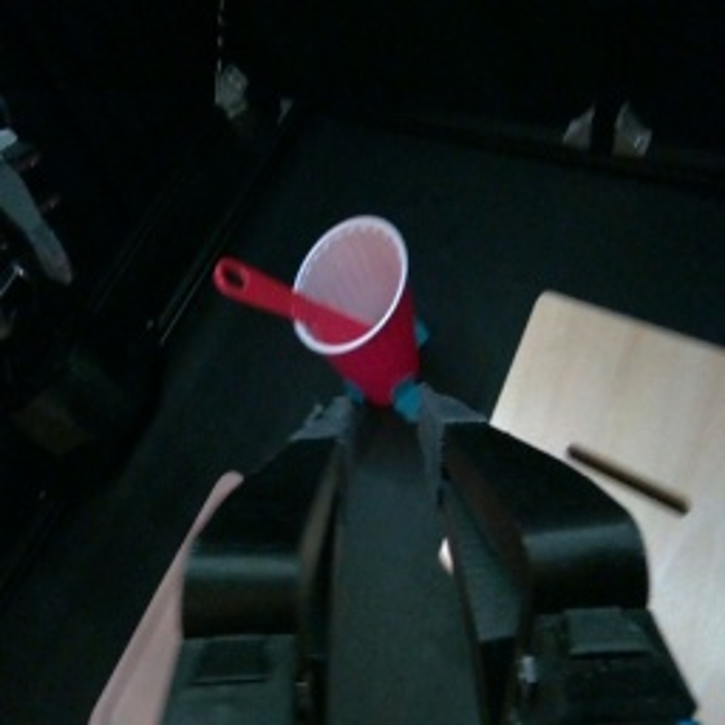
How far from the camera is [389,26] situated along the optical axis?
0.489 m

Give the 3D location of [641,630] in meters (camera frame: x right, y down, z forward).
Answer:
(0.045, 0.033, 0.071)

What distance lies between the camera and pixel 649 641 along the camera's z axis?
70 mm

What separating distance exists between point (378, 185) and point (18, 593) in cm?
57.5

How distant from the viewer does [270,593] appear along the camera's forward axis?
0.071m

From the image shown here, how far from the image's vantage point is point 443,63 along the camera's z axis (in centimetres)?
48.1

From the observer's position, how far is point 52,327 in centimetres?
48.5

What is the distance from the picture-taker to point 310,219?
582 mm

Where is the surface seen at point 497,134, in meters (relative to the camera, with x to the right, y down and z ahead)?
(0.147, -0.187, 0.489)

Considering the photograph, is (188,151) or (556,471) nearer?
(556,471)

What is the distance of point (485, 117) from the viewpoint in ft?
1.627

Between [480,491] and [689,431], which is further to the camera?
[689,431]

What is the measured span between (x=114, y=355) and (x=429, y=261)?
0.372 metres

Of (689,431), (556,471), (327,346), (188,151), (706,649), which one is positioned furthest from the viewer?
(188,151)

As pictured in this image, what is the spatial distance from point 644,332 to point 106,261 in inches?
25.96

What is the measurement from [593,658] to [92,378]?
0.548 metres

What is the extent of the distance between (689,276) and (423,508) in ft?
0.890

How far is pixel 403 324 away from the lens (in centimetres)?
36.3

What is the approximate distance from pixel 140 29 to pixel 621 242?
62.4 cm

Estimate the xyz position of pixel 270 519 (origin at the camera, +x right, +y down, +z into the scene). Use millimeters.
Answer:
(-17, 22, 81)

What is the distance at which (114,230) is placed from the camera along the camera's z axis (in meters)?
0.632

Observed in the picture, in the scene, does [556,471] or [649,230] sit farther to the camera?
[649,230]

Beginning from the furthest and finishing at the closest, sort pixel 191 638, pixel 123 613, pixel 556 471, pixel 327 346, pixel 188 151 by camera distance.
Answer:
pixel 188 151 → pixel 123 613 → pixel 327 346 → pixel 556 471 → pixel 191 638
